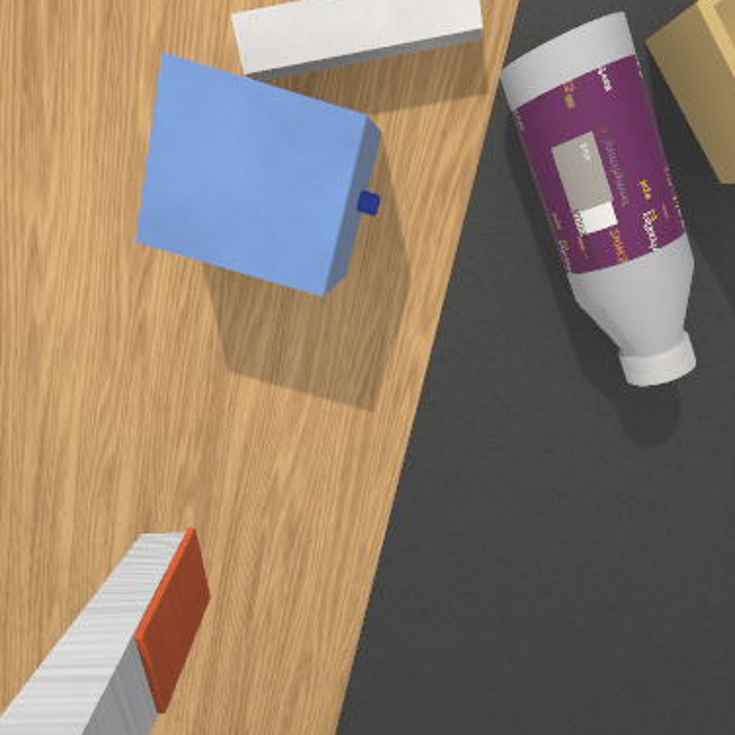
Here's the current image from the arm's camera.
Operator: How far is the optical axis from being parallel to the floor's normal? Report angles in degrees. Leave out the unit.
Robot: 17
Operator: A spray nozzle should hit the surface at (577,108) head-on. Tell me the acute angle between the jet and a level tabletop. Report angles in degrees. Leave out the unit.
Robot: 75
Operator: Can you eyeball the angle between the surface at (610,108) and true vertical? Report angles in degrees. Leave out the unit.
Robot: 79
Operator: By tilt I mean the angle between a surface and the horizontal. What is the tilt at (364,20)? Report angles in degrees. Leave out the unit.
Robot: 0
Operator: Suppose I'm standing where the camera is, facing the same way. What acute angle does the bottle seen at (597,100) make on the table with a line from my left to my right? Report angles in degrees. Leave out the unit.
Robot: 66
